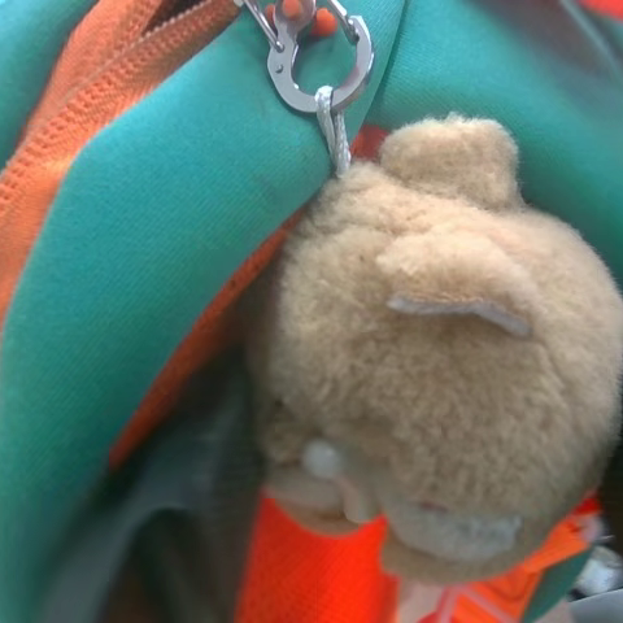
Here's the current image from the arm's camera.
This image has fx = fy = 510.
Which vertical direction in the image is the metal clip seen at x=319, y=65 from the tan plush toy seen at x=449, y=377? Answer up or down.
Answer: Up.
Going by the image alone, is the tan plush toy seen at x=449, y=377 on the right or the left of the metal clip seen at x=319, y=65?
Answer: Right.
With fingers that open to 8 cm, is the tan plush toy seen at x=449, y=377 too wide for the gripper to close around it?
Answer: No.
